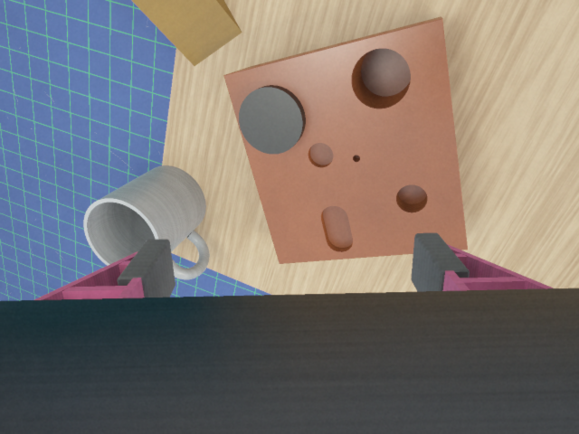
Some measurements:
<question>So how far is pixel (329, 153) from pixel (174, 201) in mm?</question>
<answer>142</answer>
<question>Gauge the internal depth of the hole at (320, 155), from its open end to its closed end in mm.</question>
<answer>6</answer>
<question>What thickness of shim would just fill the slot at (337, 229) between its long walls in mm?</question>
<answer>21</answer>
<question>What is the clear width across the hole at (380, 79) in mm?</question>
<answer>37</answer>
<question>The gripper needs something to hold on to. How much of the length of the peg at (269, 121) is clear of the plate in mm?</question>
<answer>9</answer>
